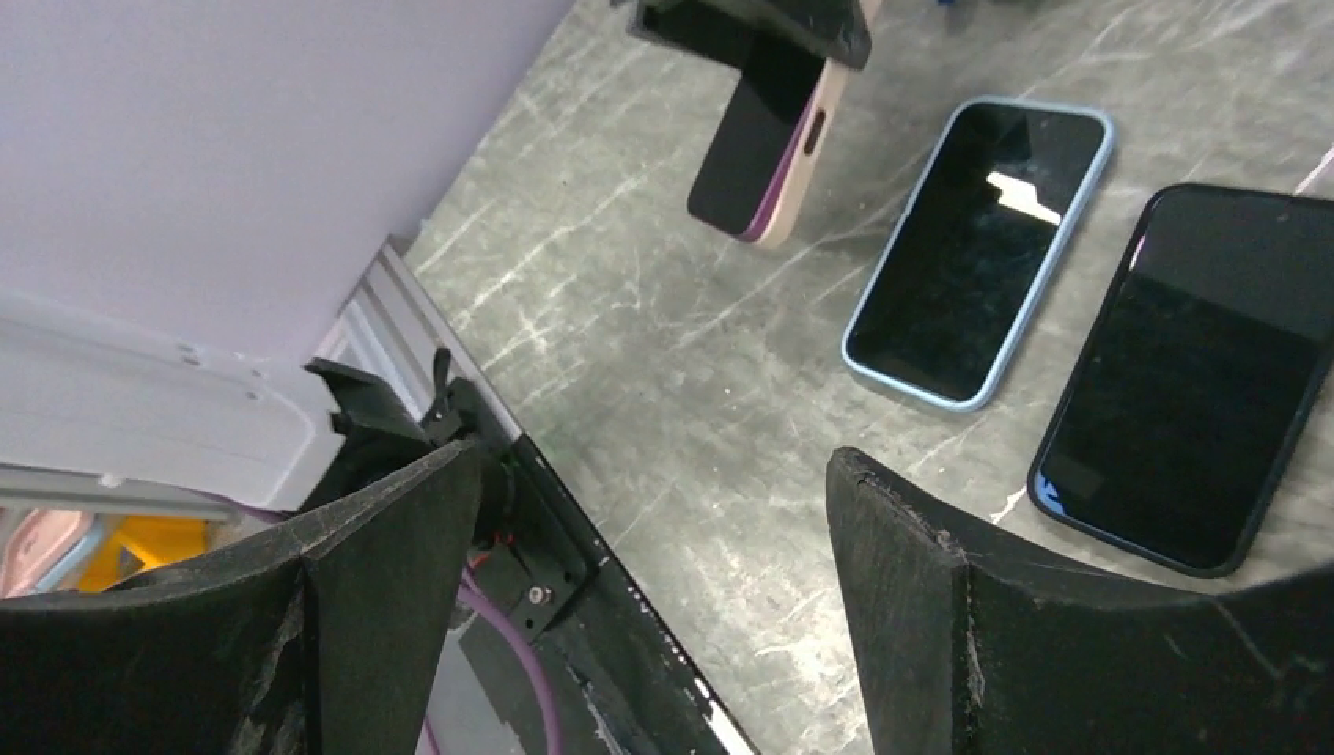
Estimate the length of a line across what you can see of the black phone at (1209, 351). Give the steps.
True size: about 15.1 cm
Edges: (1123, 548), (1278, 194)
Size in the image = sqrt((1278 - 1123)^2 + (548 - 194)^2) = 386 px
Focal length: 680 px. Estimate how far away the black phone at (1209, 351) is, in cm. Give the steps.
Distance from the camera = focal length * true size / size in the image = 680 * 15.1 / 386 = 26.6 cm
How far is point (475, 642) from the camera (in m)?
0.444
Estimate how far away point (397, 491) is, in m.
0.111
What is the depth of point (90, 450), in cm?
26.3
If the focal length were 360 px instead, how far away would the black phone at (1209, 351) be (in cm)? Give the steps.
Distance from the camera = focal length * true size / size in the image = 360 * 15.1 / 386 = 14.1 cm
